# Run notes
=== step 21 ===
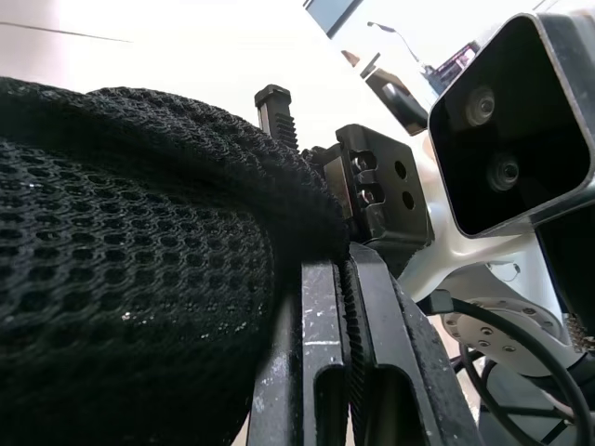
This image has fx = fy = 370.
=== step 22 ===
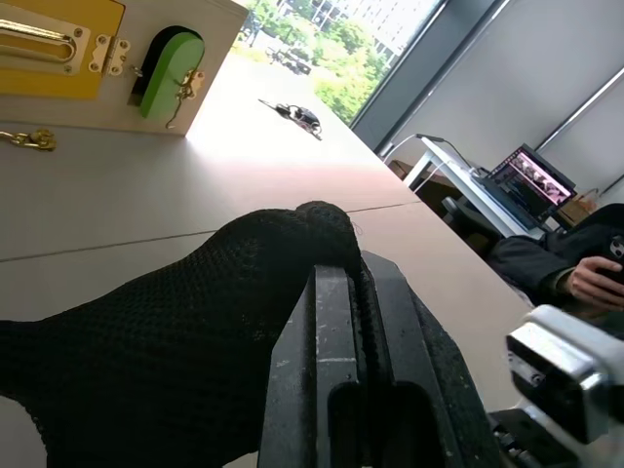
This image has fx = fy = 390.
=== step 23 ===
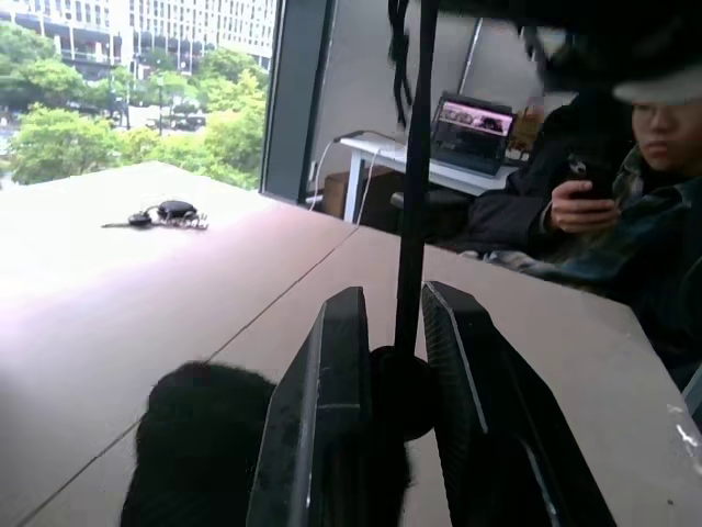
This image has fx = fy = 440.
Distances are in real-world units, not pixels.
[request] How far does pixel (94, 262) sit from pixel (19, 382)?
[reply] 158 mm.
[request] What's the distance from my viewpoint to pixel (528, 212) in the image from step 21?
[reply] 84 mm.
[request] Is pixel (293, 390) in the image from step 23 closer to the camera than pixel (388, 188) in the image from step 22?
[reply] Yep.
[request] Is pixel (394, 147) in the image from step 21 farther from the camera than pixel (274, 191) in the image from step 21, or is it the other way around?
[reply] Pixel (394, 147) in the image from step 21.
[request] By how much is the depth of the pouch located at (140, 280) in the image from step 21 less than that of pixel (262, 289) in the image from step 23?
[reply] 355 mm.
